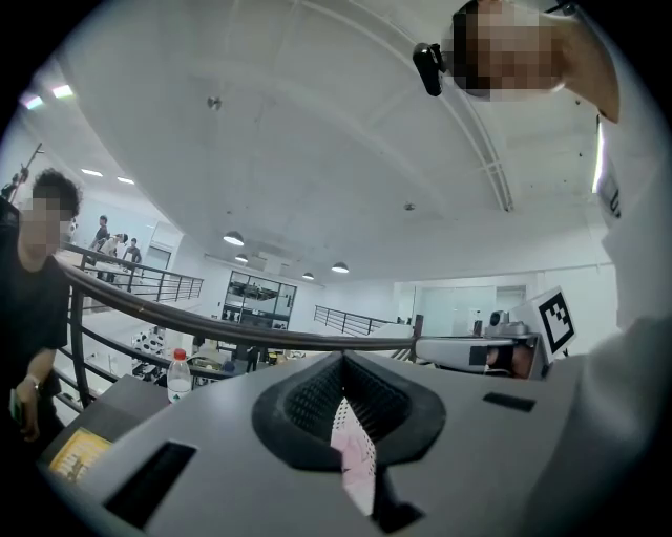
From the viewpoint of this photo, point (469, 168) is 1.8m away.
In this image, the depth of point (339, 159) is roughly 2.3m.
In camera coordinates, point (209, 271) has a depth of 5.2m.
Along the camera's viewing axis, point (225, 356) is 5.1m out.
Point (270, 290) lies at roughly 6.0m from the camera.
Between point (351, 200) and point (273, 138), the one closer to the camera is point (273, 138).
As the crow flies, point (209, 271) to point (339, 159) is 6.0m.
